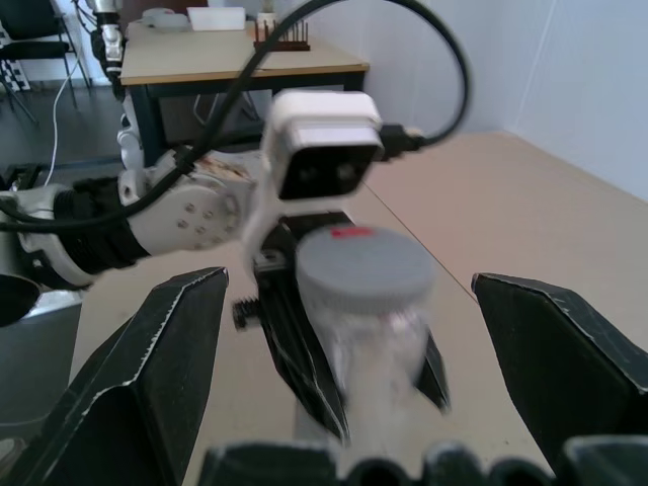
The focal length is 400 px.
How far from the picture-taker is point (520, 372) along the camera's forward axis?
0.08 meters

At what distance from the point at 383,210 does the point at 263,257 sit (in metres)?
0.40

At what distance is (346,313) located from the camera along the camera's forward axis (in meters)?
0.12

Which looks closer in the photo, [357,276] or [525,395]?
[525,395]

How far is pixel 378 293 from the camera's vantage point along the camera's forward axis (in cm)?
12.0

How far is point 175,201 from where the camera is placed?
236 mm

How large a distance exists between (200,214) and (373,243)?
13.2 centimetres

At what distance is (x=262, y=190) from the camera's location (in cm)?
19.0

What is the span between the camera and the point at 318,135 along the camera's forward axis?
151 millimetres

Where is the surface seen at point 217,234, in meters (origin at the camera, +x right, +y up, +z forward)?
(-0.065, 0.006, 0.256)

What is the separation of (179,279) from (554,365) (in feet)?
0.24

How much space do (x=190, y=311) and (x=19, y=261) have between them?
8.78 inches

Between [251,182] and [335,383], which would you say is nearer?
[335,383]

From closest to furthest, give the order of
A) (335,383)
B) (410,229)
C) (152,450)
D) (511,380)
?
(152,450) < (511,380) < (335,383) < (410,229)

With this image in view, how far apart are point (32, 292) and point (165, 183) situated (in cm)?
13.1

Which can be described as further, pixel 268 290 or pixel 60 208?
pixel 60 208

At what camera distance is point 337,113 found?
0.510ft

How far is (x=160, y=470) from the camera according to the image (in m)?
0.06

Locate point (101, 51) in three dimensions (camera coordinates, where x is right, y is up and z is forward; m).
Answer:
(-0.721, 0.636, 1.308)

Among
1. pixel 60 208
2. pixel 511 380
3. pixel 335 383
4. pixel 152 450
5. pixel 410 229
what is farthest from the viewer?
pixel 410 229

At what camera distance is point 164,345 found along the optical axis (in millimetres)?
66

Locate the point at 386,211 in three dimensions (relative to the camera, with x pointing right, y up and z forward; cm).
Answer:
(9.3, 4.5, 55.8)
